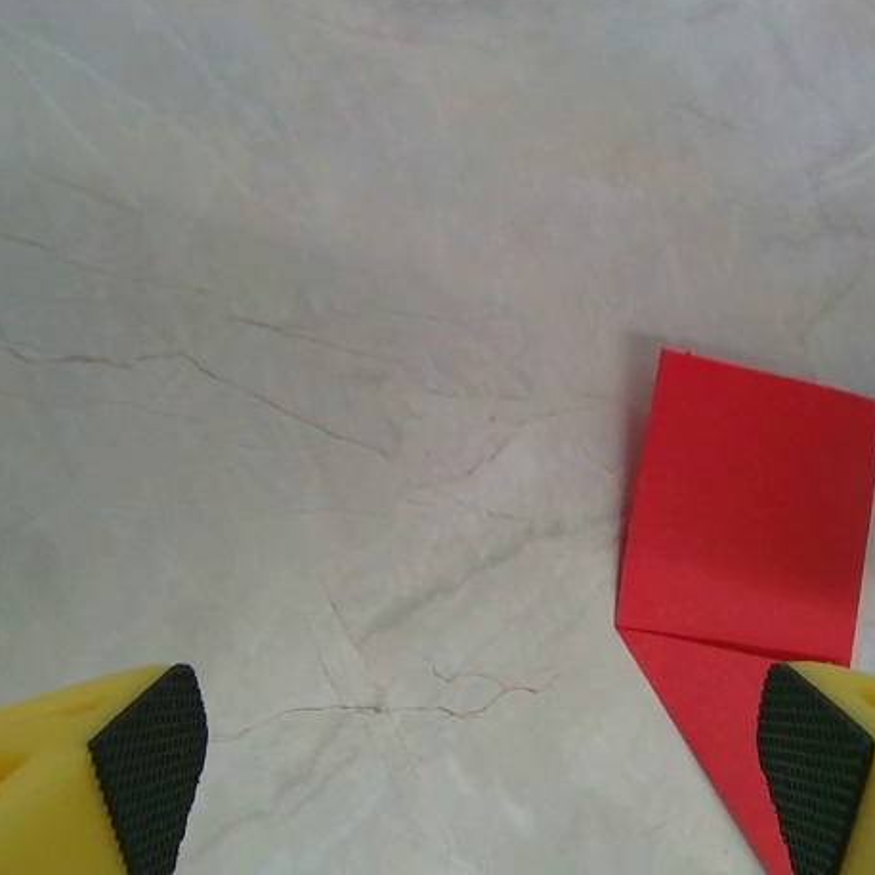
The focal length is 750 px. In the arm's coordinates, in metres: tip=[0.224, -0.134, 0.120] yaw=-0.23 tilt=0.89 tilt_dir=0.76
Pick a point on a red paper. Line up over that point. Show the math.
Red paper: pixel (753, 503)
Spot straight below the gripper: (227, 659)
Offset right in the image ≈ 0.171 m
Offset up in the image ≈ 0.047 m
Image right, in the arm's axes = (cos(yaw), sin(yaw)) = (cos(-0.23), sin(-0.23)) = (0.974, -0.228)
Image up, in the arm's axes = (-sin(yaw), cos(yaw)) = (0.228, 0.974)
Move = offset right × image right + offset up × image up = 0.171 × (0.974, -0.228) + 0.047 × (0.228, 0.974) = (0.177, 0.007) m
New position = tip + move = (0.224, -0.134) + (0.177, 0.007) = (0.401, -0.127) m
Distance to move = √(0.177² + 0.007²) = 0.177 m
Already lined up (within 0.02 m)? 0.177 ≥ 0.02, so no
